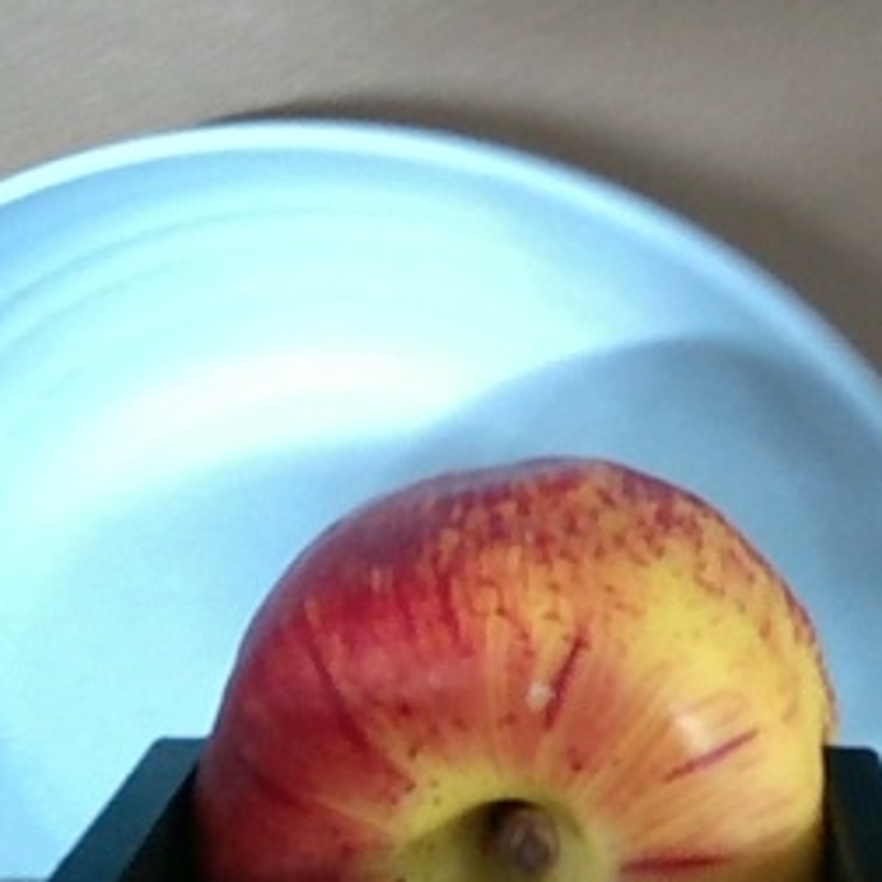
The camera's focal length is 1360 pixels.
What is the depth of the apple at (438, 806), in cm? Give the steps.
Actual size ~ 6.2 cm
Edges: (201, 806), (820, 806)
Size in the image = 820 - 201 = 619 px
Depth = focal length * actual size / size in the image = 1360 * 6.2 / 619 = 13.6 cm
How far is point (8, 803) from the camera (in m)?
0.221
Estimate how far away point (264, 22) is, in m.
0.192
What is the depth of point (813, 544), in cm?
20.1
